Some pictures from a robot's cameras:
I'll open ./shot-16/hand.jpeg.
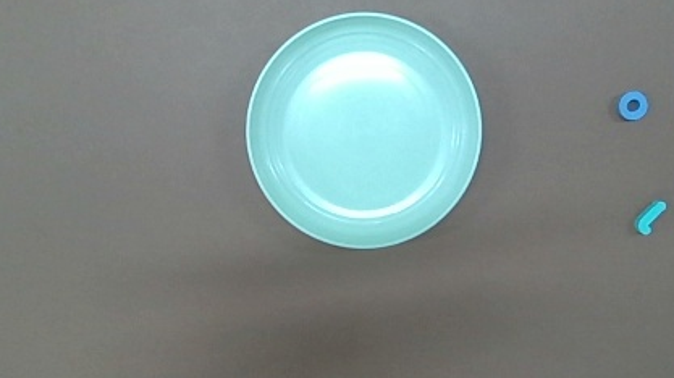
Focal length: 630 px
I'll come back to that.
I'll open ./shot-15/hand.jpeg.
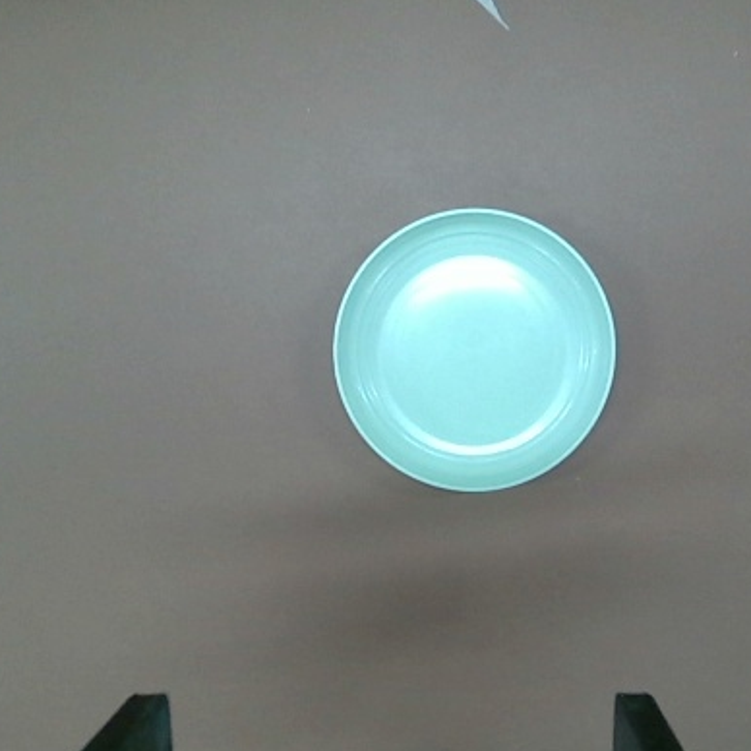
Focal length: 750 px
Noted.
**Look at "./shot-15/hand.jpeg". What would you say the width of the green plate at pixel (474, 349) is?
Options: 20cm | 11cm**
20cm

